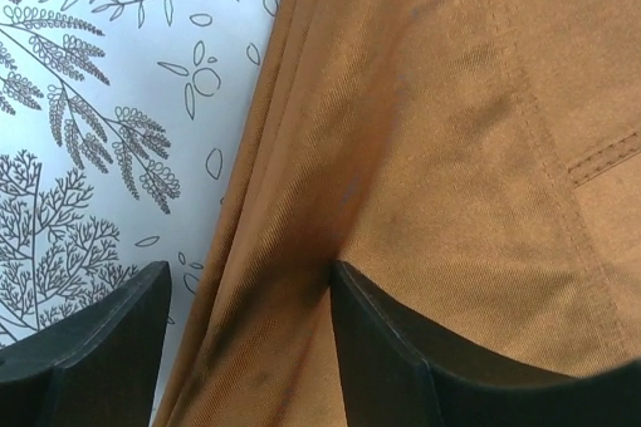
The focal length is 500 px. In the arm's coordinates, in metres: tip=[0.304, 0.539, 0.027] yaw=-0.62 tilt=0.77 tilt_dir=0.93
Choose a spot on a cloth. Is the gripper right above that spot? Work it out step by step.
Cloth: at (449, 132)
Going straight down, the gripper lands at: (248, 273)
Gap right in the picture: about 0.059 m
Gap up in the picture: about 0.042 m
Picture right, in the arm's axes = (cos(yaw), sin(yaw)) = (cos(-0.62), sin(-0.62)) = (0.814, -0.581)
Picture up, in the arm's axes = (-sin(yaw), cos(yaw)) = (0.581, 0.814)
Move = gap right * picture right + gap up * picture up = 0.059 * (0.814, -0.581) + 0.042 * (0.581, 0.814) = (0.072, 0.000) m
Goal = tip + move = (0.304, 0.539) + (0.072, 0.000) = (0.376, 0.539) m
Length of the move = sqrt(0.072^2 + 0.000^2) = 0.072 m
Lined up (within 0.02 m)? 0.072 >= 0.02, so no
